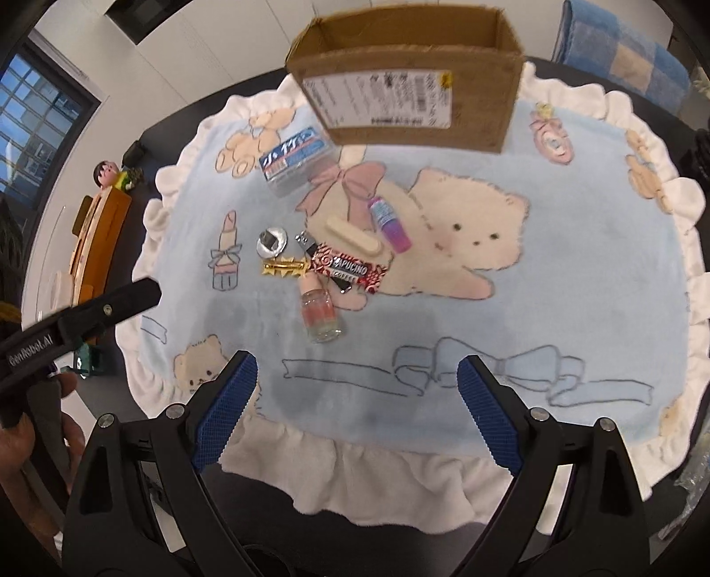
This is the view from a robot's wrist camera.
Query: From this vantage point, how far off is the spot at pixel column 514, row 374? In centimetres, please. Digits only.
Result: 18.6
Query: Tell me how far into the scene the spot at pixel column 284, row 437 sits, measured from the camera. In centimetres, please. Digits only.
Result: 22.5
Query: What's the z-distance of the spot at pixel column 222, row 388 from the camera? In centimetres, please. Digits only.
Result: 8.1
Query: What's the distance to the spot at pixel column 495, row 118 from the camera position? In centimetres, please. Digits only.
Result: 18.1
